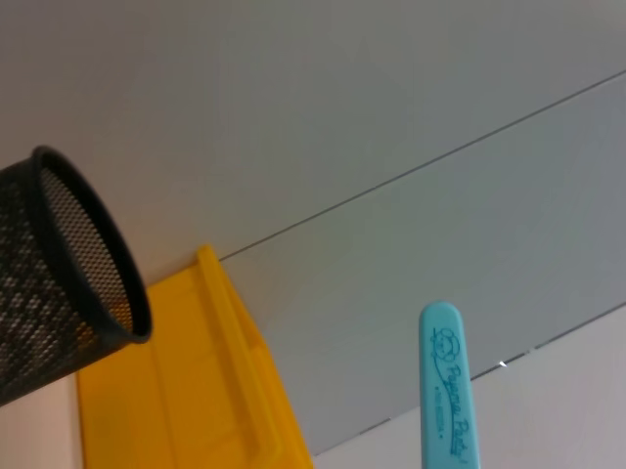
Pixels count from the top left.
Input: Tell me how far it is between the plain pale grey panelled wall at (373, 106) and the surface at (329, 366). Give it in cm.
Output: ~31.5 cm.
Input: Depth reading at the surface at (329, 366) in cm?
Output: ~63.7 cm.
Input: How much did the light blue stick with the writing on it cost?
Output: Can't tell from the photo.
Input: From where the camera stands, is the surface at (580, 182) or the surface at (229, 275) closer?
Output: The surface at (229, 275).
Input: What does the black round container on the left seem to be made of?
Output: It looks like it's made of black metal mesh with a solid rim.
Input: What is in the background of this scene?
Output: A plain, pale grey surface with thin straight seams running across it.
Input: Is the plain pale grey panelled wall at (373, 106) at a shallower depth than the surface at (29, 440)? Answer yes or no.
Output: No.
